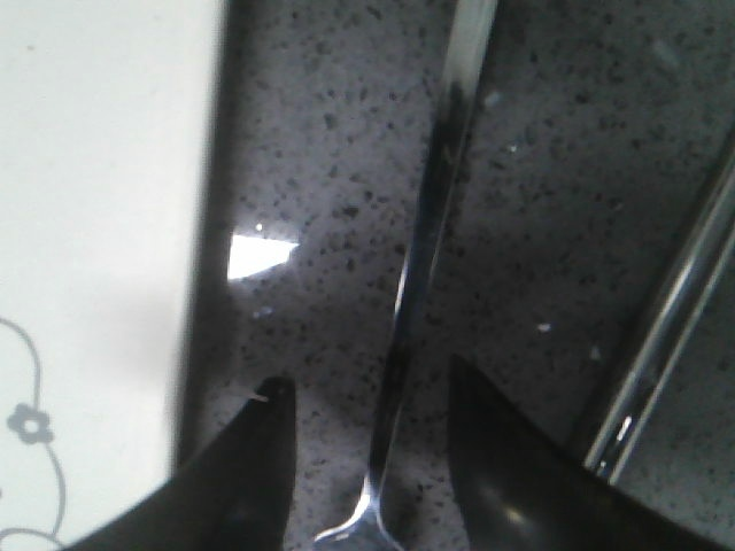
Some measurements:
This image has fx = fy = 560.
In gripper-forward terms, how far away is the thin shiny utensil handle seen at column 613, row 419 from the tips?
0.020 meters.
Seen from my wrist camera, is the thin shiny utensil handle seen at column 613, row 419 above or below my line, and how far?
Shift 0.015 meters down to line up.
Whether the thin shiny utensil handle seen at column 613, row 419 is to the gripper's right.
Yes.
